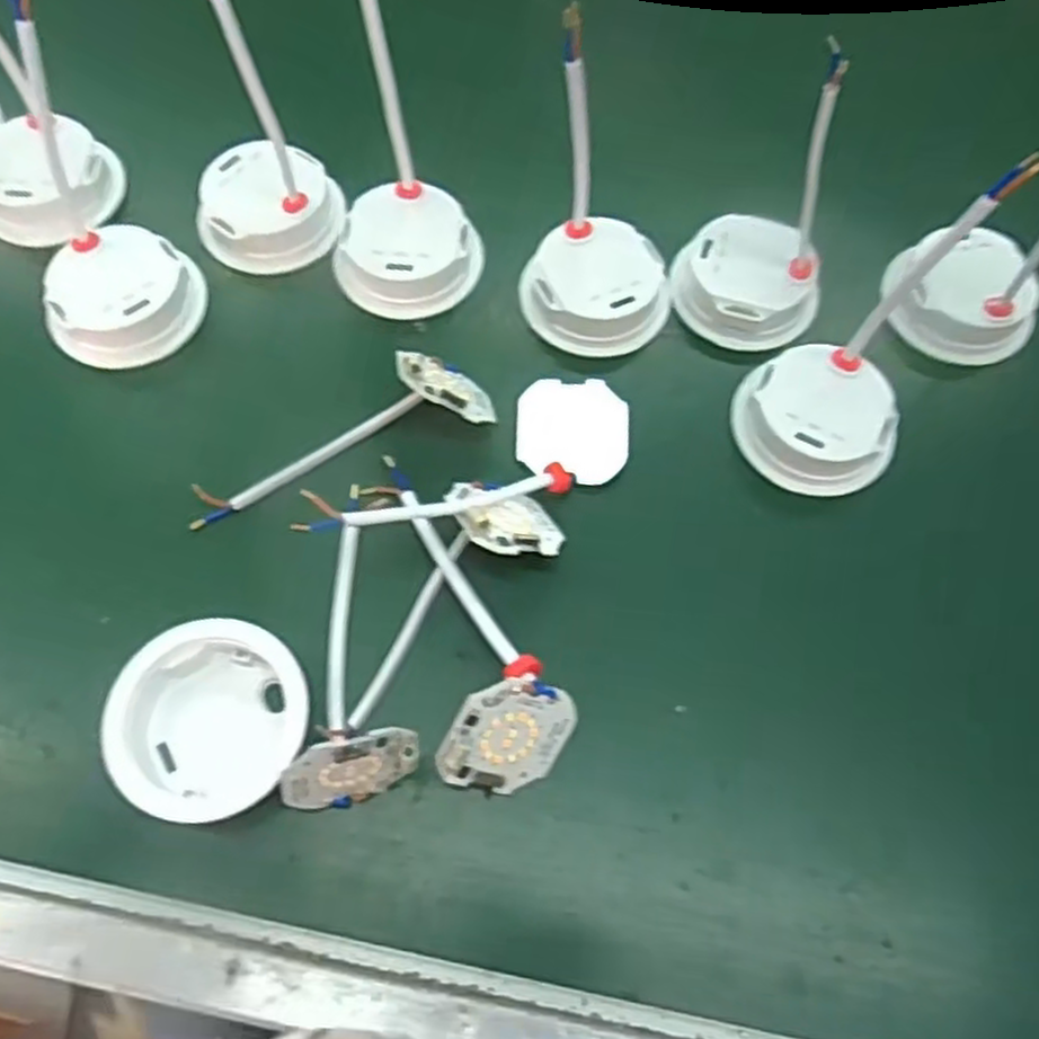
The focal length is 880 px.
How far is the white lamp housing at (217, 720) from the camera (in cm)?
33.4
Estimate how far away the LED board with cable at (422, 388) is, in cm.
38.0
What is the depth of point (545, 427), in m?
0.35
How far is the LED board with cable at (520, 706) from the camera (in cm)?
34.1
